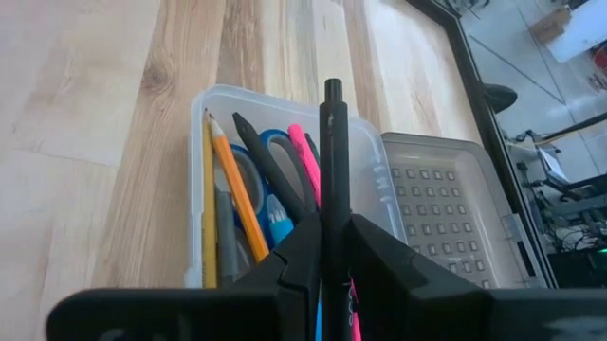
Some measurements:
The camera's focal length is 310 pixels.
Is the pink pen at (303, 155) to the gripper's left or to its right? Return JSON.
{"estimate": "left"}

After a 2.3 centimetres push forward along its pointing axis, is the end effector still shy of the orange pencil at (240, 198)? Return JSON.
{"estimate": true}

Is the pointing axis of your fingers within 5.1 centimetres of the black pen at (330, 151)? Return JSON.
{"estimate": true}

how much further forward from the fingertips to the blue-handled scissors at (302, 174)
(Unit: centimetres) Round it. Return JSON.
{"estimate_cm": 8}

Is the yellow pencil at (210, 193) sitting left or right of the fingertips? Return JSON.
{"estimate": "left"}

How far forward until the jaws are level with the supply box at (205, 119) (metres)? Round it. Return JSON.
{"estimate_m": 0.06}

